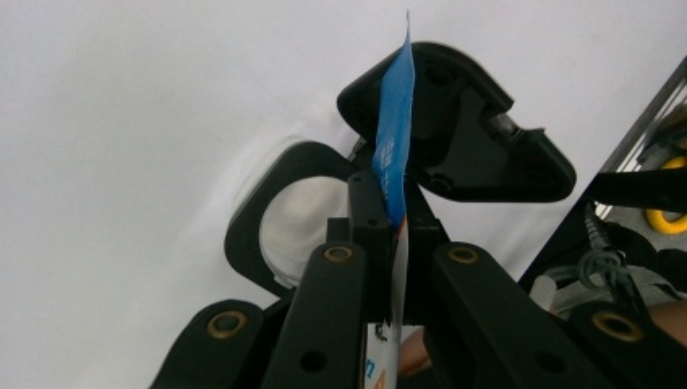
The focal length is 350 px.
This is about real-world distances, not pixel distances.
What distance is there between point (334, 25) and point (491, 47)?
4.76 inches

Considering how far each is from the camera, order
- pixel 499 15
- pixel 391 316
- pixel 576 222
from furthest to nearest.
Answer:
pixel 576 222 > pixel 499 15 > pixel 391 316

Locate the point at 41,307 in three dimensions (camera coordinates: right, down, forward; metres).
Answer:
(-0.191, 0.071, 0.220)

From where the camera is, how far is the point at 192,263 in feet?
0.781

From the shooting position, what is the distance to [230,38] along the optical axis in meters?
0.218

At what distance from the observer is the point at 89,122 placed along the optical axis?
208 millimetres

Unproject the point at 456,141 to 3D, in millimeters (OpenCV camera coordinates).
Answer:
(39, -19, 123)

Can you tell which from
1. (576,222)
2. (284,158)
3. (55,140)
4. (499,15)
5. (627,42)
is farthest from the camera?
(576,222)

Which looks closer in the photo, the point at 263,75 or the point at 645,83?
the point at 263,75

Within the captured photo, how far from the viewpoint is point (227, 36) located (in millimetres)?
218

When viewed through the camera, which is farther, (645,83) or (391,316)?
(645,83)

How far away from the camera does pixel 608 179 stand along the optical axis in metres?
0.474

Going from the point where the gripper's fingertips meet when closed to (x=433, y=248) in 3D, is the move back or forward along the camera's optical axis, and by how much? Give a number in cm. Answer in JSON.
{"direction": "back", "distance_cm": 2.9}

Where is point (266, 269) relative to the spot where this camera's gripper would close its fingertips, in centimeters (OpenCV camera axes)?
(-4.6, 2.8, 5.4)

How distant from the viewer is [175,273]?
23.7 centimetres

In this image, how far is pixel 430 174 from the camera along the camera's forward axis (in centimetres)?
16.0

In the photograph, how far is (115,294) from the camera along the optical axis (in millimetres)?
230

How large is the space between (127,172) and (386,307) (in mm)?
202

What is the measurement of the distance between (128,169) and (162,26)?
89mm

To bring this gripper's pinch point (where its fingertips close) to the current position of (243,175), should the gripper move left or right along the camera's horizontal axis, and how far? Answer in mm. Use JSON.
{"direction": "left", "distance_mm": 77}

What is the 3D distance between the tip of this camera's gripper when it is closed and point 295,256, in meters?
0.153

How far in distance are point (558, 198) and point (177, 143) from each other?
0.685ft

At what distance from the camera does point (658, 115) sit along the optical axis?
1178 mm

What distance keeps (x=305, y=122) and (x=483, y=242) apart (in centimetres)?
17.6

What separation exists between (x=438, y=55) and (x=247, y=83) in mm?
164

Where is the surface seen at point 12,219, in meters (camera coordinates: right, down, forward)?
(-0.197, 0.015, 0.208)

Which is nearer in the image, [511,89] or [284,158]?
[284,158]
